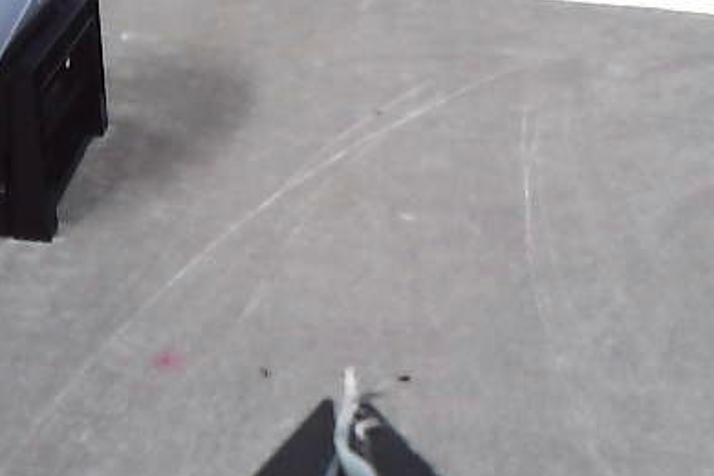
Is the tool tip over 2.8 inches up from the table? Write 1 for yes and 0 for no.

1.

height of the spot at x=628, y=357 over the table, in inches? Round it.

Approximately 0 inches.

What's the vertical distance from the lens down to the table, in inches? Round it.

Approximately 8 inches.

